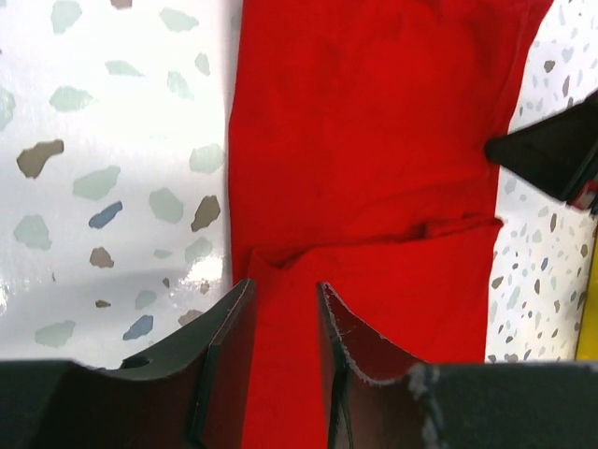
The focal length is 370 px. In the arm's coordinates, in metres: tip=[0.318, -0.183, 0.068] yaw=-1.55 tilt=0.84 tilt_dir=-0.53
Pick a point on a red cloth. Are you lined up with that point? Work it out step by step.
Red cloth: at (370, 102)
Going straight down, the gripper lands at: (233, 257)
Offset right in the picture ~ 0.089 m
Offset up in the picture ~ 0.090 m
Picture right, in the arm's axes = (cos(yaw), sin(yaw)) = (cos(-1.55), sin(-1.55)) = (0.021, -1.000)
Picture up, in the arm's axes = (-sin(yaw), cos(yaw)) = (1.000, 0.021)
Move = offset right * picture right + offset up * picture up = 0.089 * (0.021, -1.000) + 0.090 * (1.000, 0.021) = (0.092, -0.087) m
Goal = tip + move = (0.318, -0.183) + (0.092, -0.087) = (0.410, -0.270) m
Distance to move = sqrt(0.092**2 + (-0.087)**2) = 0.127 m
Lined up (within 0.02 m)? 0.127 >= 0.02, so no
